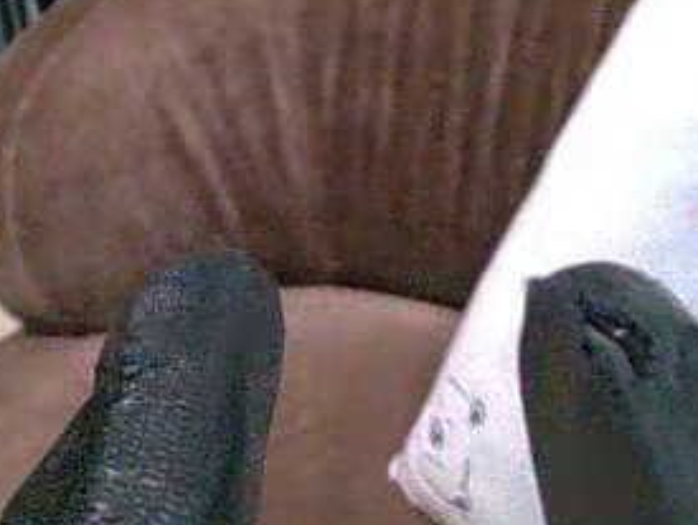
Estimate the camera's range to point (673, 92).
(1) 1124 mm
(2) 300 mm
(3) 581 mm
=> (3)
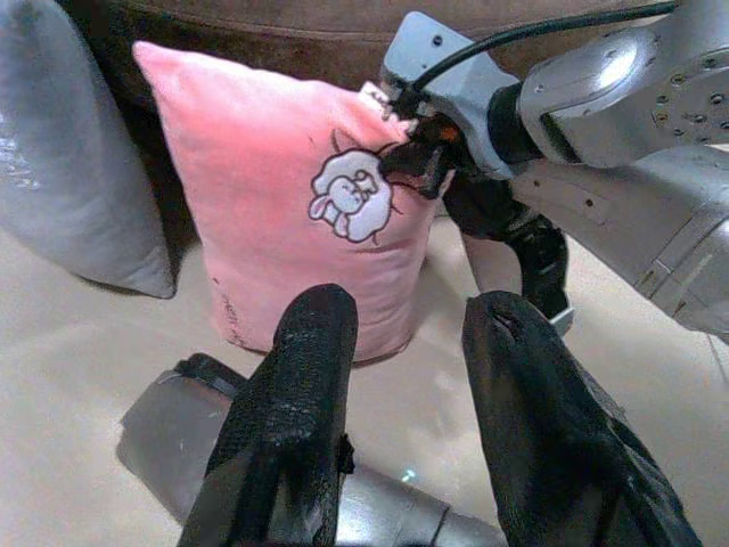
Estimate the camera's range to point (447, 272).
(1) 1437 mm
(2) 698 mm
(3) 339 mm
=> (2)
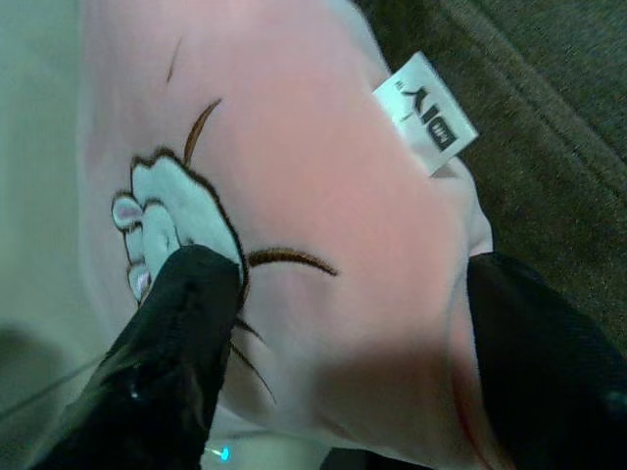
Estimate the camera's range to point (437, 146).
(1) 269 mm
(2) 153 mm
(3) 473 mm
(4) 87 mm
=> (4)
